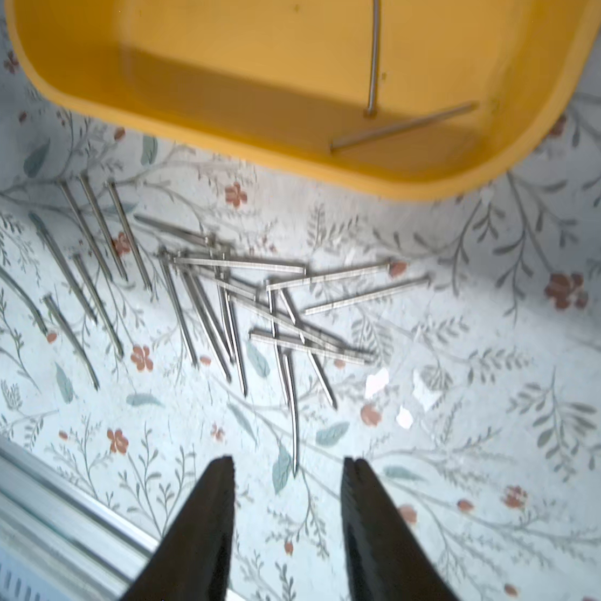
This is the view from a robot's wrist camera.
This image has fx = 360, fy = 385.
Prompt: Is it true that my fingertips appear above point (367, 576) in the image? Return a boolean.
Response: True

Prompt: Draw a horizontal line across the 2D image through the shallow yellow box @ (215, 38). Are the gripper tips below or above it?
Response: Below

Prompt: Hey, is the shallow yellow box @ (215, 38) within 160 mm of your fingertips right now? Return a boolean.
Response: False

